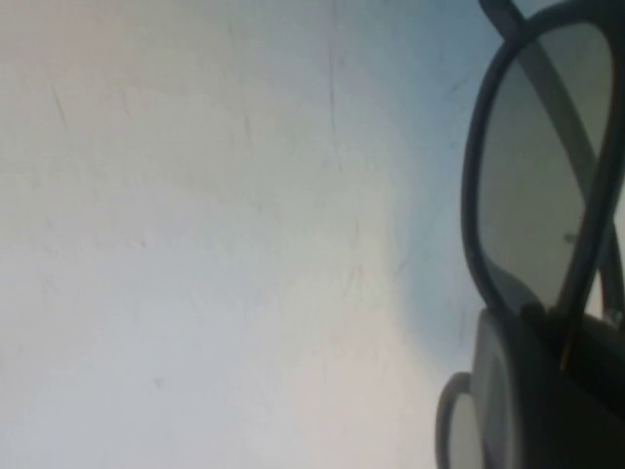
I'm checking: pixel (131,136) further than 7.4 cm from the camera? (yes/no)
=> yes
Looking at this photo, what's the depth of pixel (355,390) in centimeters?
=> approximately 20.4 cm
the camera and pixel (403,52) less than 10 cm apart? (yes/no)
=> no
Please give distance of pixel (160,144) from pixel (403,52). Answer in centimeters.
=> approximately 7.6 cm
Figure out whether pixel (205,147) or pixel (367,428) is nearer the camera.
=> pixel (205,147)
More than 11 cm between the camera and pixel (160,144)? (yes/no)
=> yes
